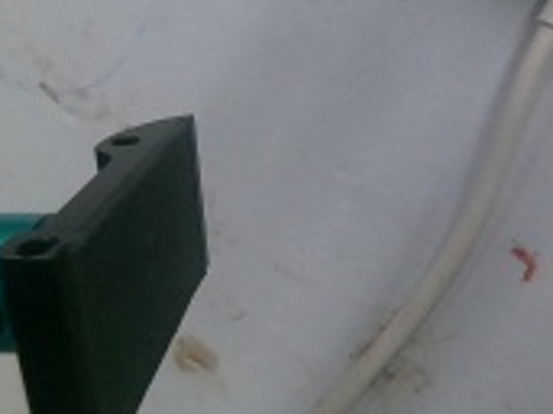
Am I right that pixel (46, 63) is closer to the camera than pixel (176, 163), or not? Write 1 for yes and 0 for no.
0
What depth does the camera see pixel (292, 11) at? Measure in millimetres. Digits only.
233
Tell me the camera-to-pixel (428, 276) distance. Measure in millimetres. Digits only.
219
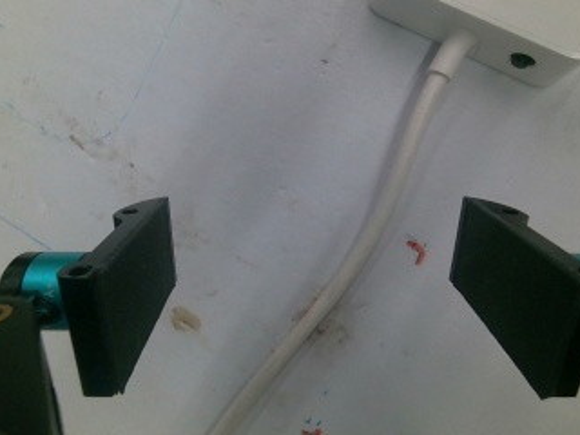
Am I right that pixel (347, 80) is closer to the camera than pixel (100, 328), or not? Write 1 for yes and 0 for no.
0
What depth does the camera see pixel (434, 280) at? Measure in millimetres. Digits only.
171
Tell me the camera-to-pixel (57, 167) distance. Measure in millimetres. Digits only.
199
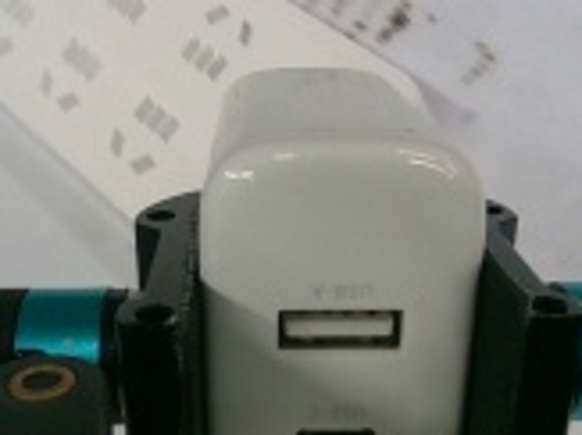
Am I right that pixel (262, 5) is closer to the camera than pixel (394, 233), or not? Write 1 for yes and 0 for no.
0
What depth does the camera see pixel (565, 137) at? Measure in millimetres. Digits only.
238
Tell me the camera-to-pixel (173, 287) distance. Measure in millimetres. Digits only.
85
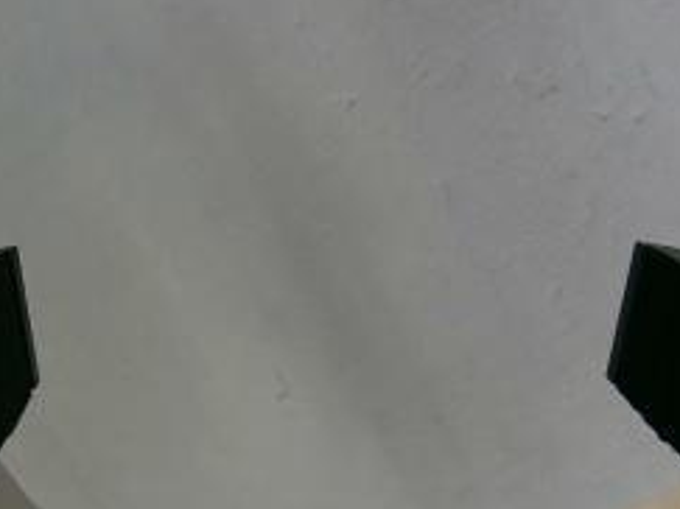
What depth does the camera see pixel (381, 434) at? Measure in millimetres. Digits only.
210
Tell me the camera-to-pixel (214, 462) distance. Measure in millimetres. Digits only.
205
